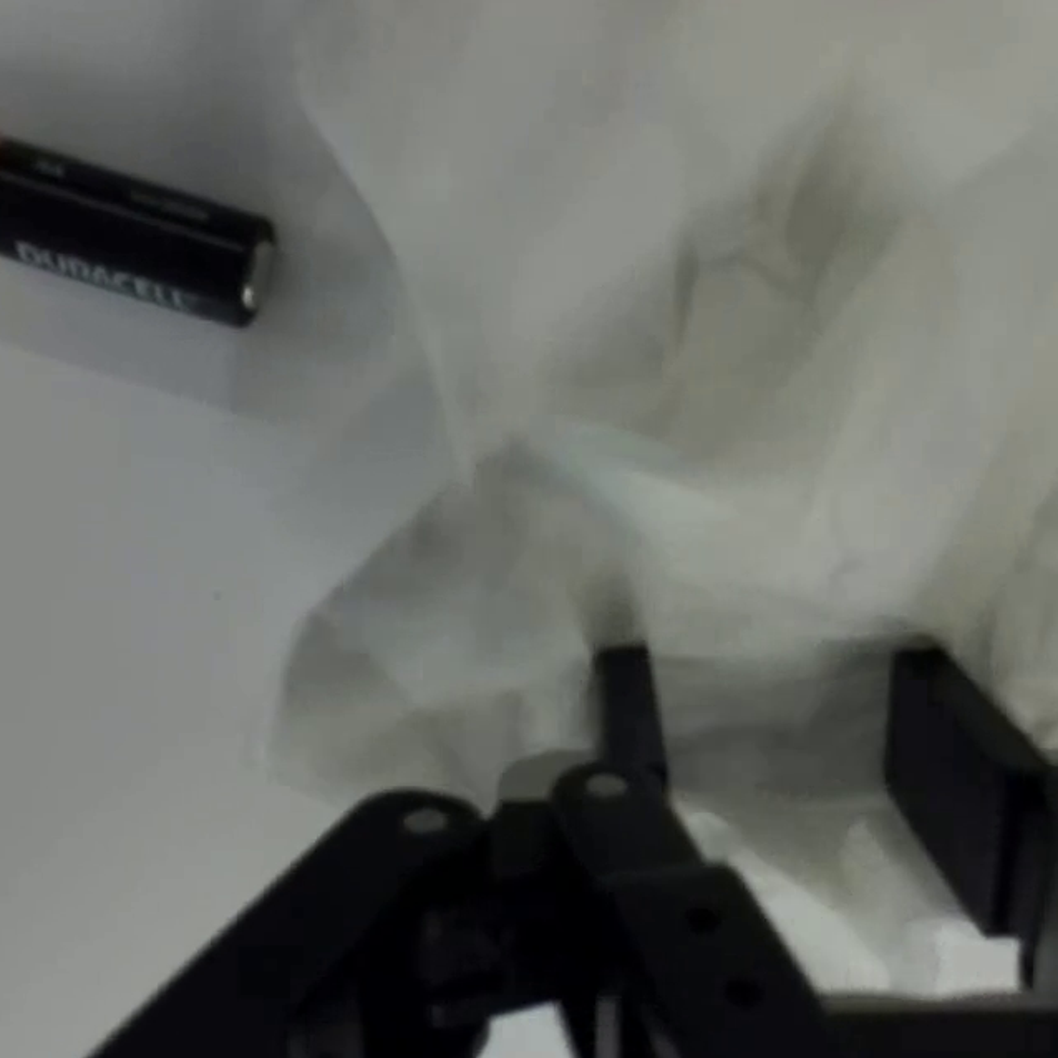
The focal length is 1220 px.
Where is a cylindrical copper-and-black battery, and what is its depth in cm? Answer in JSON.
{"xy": [138, 239], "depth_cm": 13.8}
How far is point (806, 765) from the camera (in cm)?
16.4
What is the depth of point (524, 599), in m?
0.16
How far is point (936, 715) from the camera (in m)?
0.15
